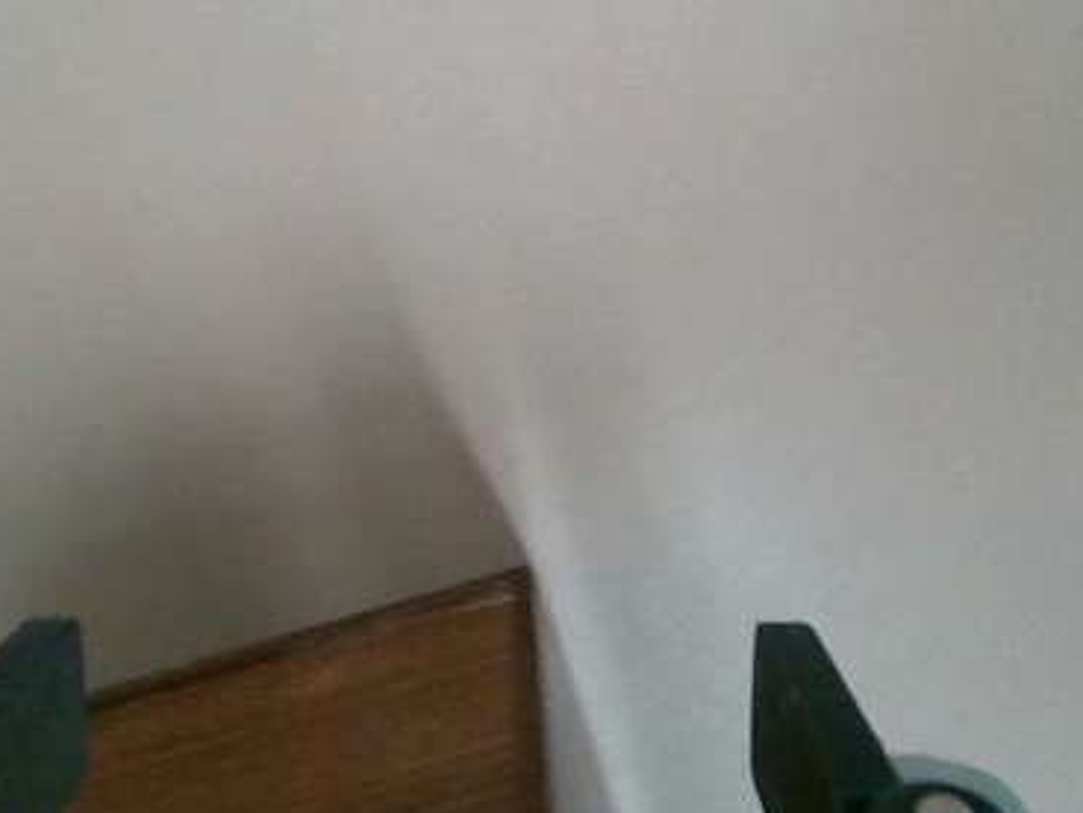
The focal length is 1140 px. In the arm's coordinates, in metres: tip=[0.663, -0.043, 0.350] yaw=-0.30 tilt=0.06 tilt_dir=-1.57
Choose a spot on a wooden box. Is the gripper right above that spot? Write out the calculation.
Wooden box: pixel (316, 796)
Going straight down, the gripper lands at: (453, 273)
Error right in the image ≈ -0.052 m
Error up in the image ≈ -0.168 m
Image right, in the arm's axes = (cos(yaw), sin(yaw)) = (cos(-0.30), sin(-0.30)) = (0.955, -0.296)
Image up, in the arm's axes = (-sin(yaw), cos(yaw)) = (0.296, 0.955)
Move = error right × image right + error up × image up = -0.052 × (0.955, -0.296) + (-0.168) × (0.296, 0.955) = (-0.099, -0.145) m
Target = tip + move = (0.663, -0.043) + (-0.099, -0.145) = (0.564, -0.188) m
Distance to move = √((-0.099)² + (-0.145)²) = 0.176 m
Lined up (within 0.02 m)? 0.176 ≥ 0.02, so no
